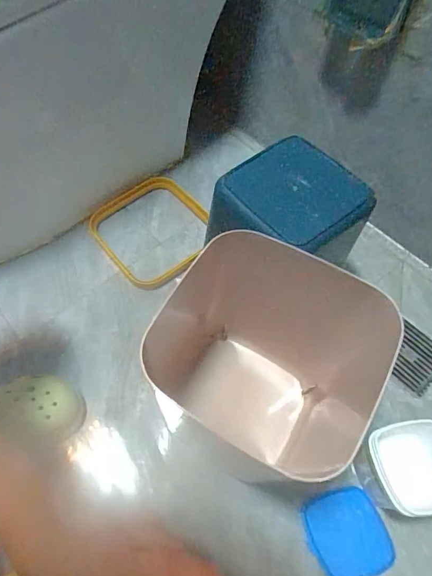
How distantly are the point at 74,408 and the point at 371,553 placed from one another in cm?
42.3

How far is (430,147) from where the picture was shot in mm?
662

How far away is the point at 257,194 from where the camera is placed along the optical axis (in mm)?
534

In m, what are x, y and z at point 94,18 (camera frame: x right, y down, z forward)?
(-0.155, -0.340, 0.486)

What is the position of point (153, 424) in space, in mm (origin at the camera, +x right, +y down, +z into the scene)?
(-99, 202, 608)

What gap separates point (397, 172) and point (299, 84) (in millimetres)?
241

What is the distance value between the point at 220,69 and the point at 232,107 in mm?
90

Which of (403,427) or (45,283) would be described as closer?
(403,427)

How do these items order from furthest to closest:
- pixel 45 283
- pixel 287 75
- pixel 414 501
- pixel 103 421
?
pixel 287 75 → pixel 45 283 → pixel 103 421 → pixel 414 501

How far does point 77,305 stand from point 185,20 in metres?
0.47

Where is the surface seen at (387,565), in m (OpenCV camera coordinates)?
(0.199, 0.337, 0.552)

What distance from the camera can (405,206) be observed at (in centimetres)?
74.3

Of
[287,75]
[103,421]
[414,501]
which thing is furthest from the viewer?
[287,75]

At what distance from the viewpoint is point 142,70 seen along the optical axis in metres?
0.63

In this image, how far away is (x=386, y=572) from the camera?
21.64 inches

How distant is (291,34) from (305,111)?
0.494 feet

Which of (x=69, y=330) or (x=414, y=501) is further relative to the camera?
(x=69, y=330)

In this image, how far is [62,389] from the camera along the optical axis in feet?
1.89

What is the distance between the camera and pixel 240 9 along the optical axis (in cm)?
66.2

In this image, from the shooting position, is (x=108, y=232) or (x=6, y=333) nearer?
(x=6, y=333)

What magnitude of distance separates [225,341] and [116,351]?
0.569 ft

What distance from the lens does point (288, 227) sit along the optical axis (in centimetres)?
51.7

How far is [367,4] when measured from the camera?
0.57 metres
